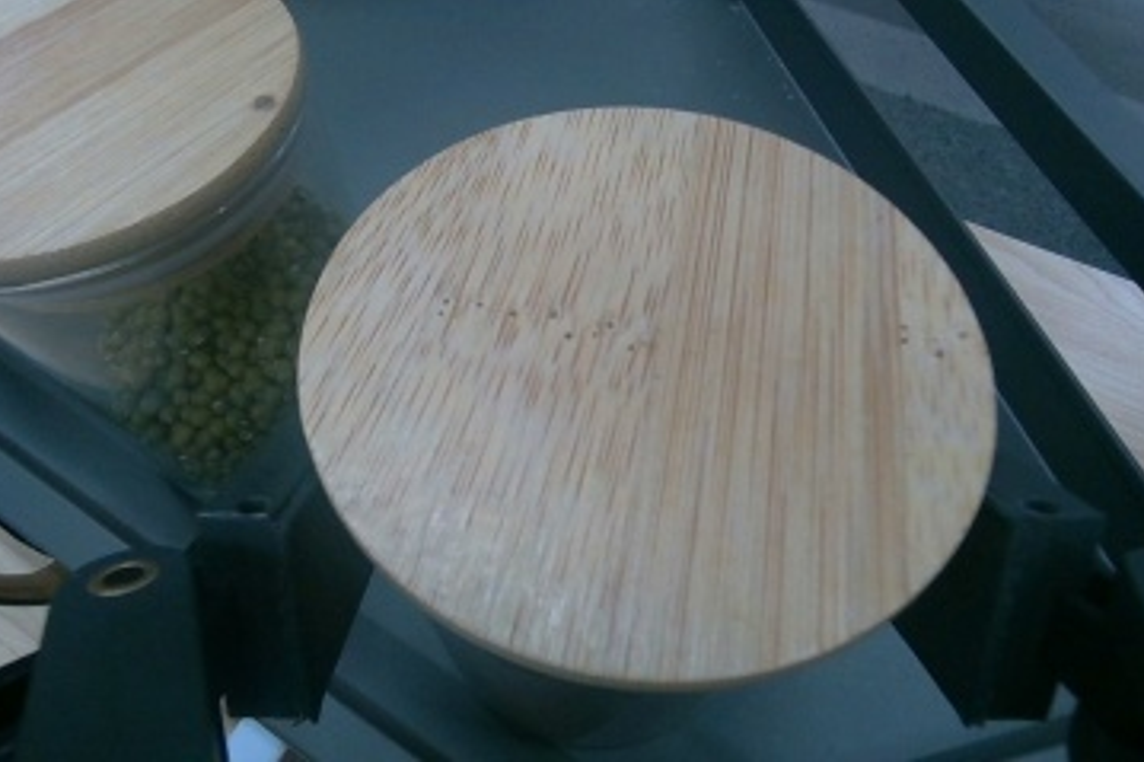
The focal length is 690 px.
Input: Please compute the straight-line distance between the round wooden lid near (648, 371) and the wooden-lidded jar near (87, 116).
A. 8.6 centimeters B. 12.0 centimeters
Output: A
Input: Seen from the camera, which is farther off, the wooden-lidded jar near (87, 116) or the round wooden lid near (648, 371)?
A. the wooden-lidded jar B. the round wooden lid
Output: A
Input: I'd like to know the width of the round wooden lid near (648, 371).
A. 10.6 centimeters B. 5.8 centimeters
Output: B
